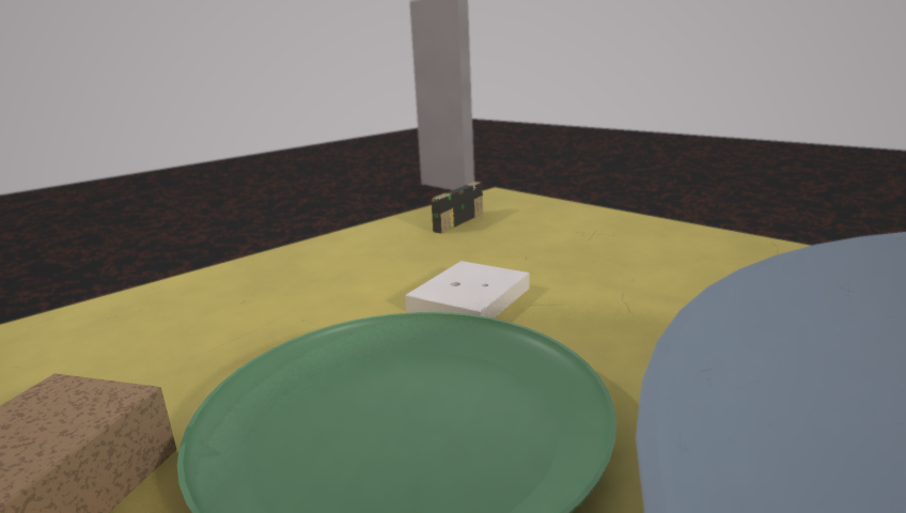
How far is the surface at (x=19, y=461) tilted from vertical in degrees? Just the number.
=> 90
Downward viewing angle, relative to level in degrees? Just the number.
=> 20
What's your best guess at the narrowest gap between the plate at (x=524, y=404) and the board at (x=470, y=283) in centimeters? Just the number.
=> 1.2
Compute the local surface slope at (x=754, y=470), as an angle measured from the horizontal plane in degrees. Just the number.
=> 51
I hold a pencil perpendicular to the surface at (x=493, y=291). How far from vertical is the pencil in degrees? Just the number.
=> 0
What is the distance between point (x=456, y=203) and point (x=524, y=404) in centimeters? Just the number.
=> 26.4
